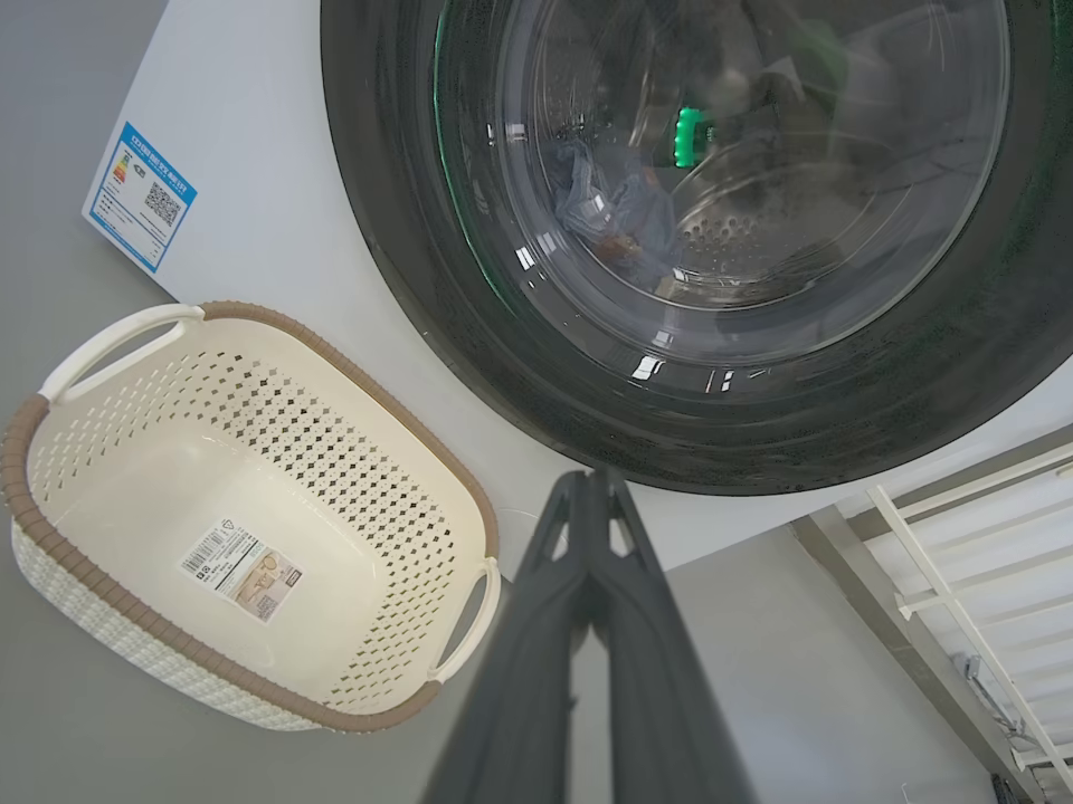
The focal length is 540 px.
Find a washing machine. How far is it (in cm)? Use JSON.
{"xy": [752, 249], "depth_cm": 38.3}
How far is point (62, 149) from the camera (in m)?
0.463
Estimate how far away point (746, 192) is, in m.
0.369
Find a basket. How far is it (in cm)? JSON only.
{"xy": [255, 526], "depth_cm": 44.3}
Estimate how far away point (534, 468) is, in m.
0.493
